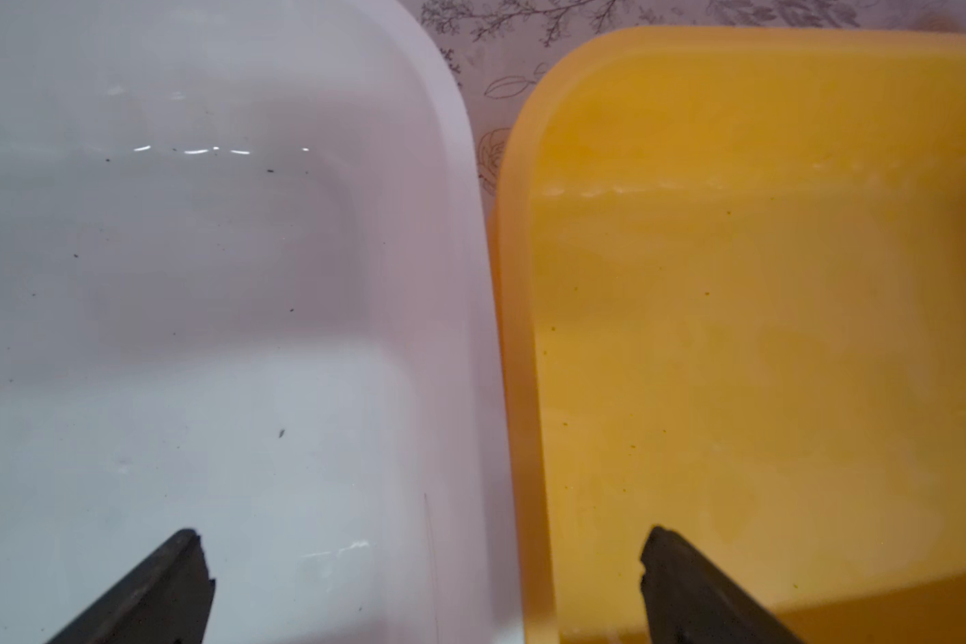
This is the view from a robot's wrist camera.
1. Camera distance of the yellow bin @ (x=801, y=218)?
20.2 cm.
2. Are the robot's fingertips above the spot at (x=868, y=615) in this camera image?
Yes.
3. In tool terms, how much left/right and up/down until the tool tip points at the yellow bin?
Right 16.2 cm, up 2.0 cm.
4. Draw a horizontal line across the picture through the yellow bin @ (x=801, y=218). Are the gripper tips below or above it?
Below.
